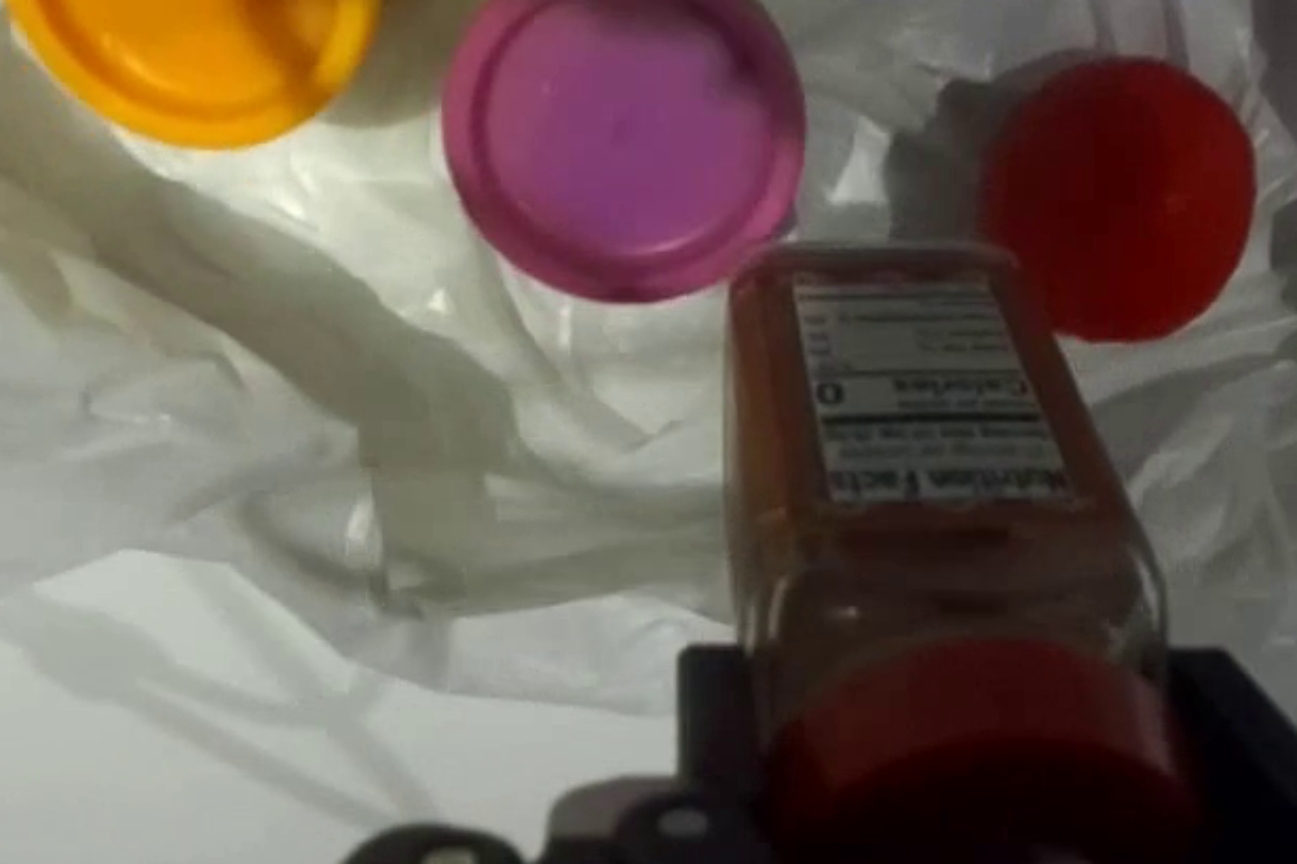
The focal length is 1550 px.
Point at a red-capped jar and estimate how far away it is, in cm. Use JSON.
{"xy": [947, 571], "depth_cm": 15.6}
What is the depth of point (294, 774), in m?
0.353
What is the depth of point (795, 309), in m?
0.193
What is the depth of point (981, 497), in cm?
16.2
